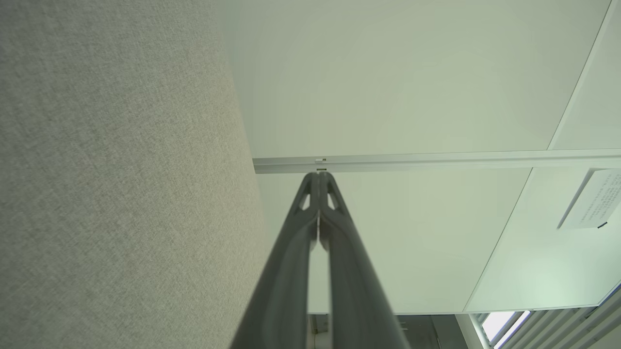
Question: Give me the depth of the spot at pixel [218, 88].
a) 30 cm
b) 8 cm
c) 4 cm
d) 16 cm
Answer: a) 30 cm

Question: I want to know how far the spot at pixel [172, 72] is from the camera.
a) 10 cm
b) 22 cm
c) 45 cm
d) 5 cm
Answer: b) 22 cm

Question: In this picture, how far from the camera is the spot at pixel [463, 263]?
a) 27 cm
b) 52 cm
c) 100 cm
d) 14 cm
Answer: c) 100 cm

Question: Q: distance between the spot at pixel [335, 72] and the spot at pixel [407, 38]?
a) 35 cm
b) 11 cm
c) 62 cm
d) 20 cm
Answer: d) 20 cm

